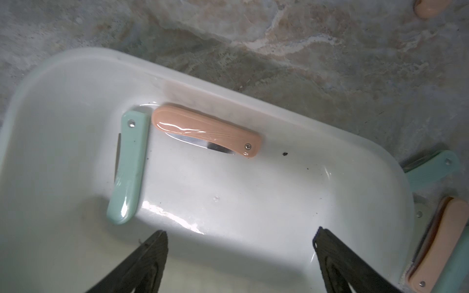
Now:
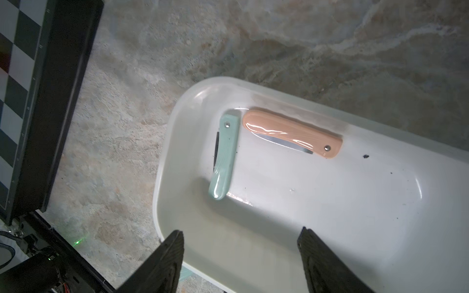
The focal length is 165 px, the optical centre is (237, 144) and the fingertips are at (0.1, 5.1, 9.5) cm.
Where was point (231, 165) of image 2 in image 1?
[140, 175]
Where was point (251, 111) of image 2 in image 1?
[163, 107]
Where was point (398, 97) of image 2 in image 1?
[306, 96]
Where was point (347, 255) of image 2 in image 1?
[278, 262]
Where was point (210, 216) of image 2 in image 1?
[112, 248]
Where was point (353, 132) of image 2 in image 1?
[273, 129]
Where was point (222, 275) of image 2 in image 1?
out of view
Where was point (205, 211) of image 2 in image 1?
[105, 242]
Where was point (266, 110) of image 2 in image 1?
[181, 107]
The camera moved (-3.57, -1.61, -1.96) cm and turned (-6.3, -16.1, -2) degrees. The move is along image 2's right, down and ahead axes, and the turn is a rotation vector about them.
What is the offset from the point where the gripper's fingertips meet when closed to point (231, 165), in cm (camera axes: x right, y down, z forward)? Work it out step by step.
In image 1: (140, 175)
Lens distortion: small
Without the rotation = (140, 175) rotated by (6.3, 16.1, 2) degrees = (195, 152)
Parallax in x = 195 - 231 = -36 px
Pixels from centre = 195 - 237 = -42 px
Depth = (focal length * move right - pixels from centre * move ahead) / parallax = (165 * (-3.57) - (-42) * (-1.96)) / (-36) = (-589.05 - 82.32) / (-36) = -671.37 / (-36) = 18.6 cm
Right of the camera: about -0.6 cm
Down from the camera: about 2.2 cm
From the fingertips = (right, down, depth) - fingertips = (-0.6, 2.2, 18.6) - (0.1, 5.1, 9.5) = (-0.7, -2.9, 9.1) cm
Between the fingers? no
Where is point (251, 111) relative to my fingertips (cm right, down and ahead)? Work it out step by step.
In image 1: (163, 107)
Lens distortion: small
Without the rotation = (163, 107) rotated by (6.3, 16.1, 2) degrees = (214, 89)
Parallax in x = 214 - 251 = -37 px
Pixels from centre = 214 - 237 = -23 px
Depth = (focal length * move right - pixels from centre * move ahead) / parallax = (165 * (-3.57) - (-23) * (-1.96)) / (-37) = (-589.05 - 45.08) / (-37) = -634.13 / (-37) = 17.1 cm
Right of the camera: about 1.5 cm
Down from the camera: about -3.2 cm
From the fingertips = (right, down, depth) - fingertips = (1.5, -3.2, 17.1) - (0.1, 5.1, 9.5) = (1.4, -8.3, 7.6) cm
Between the fingers? no
